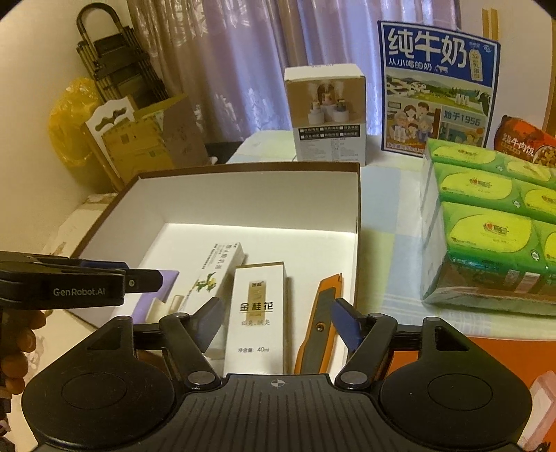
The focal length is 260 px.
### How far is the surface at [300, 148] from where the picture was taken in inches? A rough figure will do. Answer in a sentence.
The z-distance from the camera to the surface at [300, 148] is 18 inches.

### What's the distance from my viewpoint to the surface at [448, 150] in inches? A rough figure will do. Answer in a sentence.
The surface at [448, 150] has a depth from the camera of 12 inches.

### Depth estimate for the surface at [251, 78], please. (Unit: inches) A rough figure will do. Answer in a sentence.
The image puts the surface at [251, 78] at a depth of 52 inches.

